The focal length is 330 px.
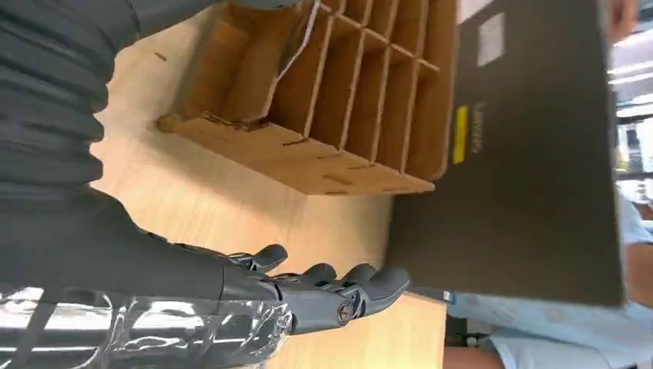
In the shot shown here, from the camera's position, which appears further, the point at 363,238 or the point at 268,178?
the point at 363,238

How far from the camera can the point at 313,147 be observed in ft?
0.712

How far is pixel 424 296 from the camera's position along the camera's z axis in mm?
524

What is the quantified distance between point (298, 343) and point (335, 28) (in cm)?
27.7

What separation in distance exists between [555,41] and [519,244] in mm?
199

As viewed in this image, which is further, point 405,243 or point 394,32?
point 405,243

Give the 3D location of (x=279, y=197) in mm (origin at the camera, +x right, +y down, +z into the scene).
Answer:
(-45, 9, 314)

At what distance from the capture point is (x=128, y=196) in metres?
0.214

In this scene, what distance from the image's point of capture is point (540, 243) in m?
0.274

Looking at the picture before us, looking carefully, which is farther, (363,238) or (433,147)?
(363,238)

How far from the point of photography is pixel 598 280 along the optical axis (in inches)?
9.18

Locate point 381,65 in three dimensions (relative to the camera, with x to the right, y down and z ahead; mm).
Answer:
(42, -94, 257)

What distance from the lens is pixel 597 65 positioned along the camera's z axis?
27.6 cm

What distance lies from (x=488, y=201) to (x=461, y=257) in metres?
0.062

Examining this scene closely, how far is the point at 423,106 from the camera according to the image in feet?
0.913

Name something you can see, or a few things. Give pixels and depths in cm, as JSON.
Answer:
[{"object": "wooden organizer", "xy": [331, 101], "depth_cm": 24.3}, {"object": "laptop", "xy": [524, 154], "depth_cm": 30.9}]

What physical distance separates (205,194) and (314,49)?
0.135 metres

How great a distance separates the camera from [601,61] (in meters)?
0.274
